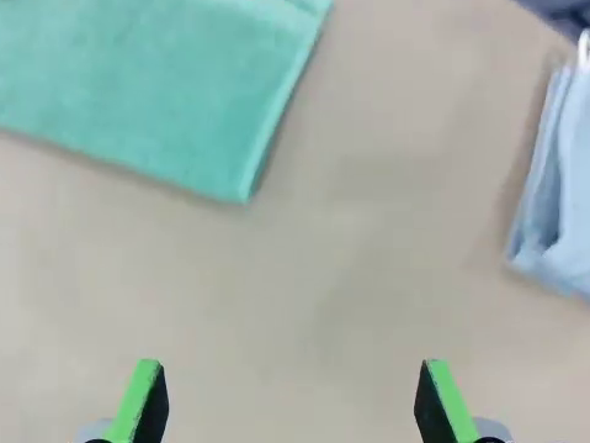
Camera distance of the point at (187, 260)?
I'd estimate 32.5 cm.
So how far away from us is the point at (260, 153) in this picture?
The camera is 31.2 cm from the point at (260, 153).
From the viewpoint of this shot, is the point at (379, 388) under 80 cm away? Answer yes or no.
Yes
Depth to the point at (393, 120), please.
It's 31.8 cm away.
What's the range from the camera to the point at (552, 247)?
The point at (552, 247) sits about 28.3 cm away.
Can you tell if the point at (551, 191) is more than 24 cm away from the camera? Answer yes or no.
Yes
